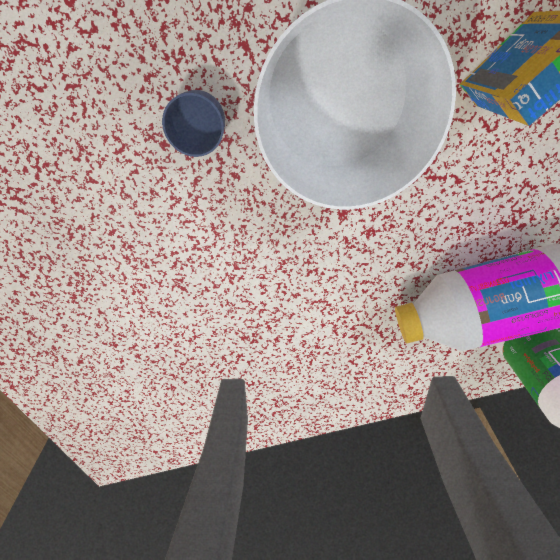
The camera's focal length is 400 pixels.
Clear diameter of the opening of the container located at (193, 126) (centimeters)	3.4 centimetres
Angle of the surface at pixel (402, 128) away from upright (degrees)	8 degrees
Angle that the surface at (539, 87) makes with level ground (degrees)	0 degrees
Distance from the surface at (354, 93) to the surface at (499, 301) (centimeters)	17.1 centimetres
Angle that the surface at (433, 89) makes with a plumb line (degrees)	6 degrees
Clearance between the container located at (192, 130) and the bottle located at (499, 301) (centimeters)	17.8 centimetres
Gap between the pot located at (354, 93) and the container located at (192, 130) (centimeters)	2.4 centimetres
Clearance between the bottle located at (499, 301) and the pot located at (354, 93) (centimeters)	10.0 centimetres
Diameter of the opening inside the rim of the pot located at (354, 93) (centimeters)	9.7 centimetres
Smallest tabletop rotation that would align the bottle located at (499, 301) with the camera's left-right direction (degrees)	18 degrees
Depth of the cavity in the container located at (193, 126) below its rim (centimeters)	1.9 centimetres
